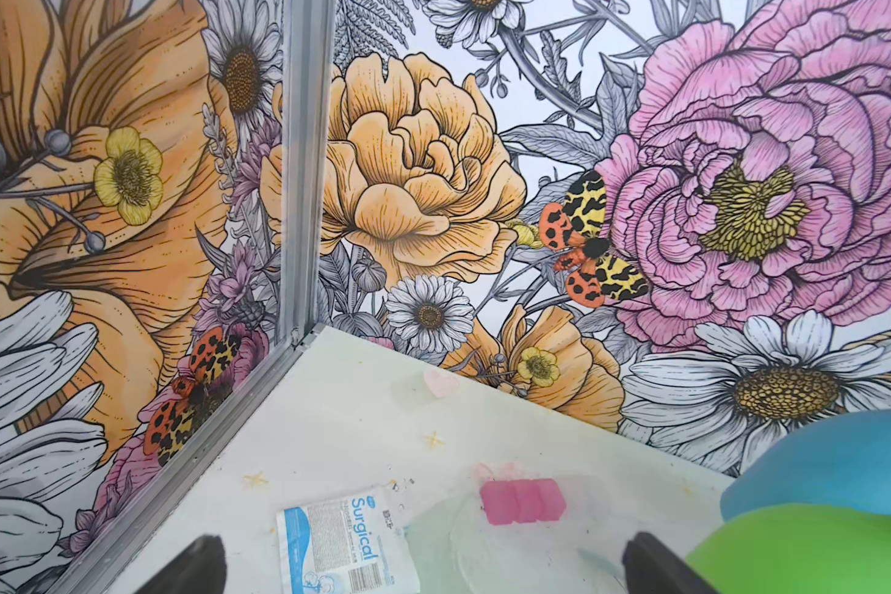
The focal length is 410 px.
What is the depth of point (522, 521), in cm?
43.8
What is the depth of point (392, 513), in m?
0.413
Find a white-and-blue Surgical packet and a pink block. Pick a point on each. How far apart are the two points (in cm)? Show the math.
White-and-blue Surgical packet: pixel (343, 557), depth ≈ 36.9 cm
Pink block: pixel (522, 500), depth ≈ 43.8 cm
Gap in the image plane ≈ 17.6 cm
Depth gap = 43.8 - 36.9 = 6.9 cm
Total distance = √(gap in the image plane² + depth gap²) = √(17.6² + 6.9²) = 18.9 cm
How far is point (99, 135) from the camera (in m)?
0.260
